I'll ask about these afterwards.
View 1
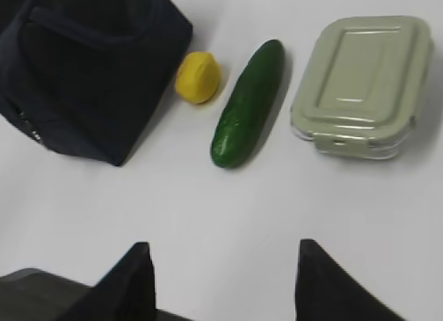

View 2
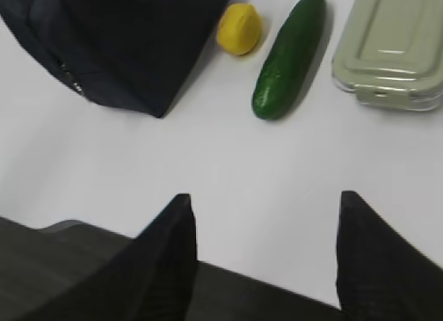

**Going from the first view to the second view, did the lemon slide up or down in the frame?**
up

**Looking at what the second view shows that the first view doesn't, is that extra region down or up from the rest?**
down

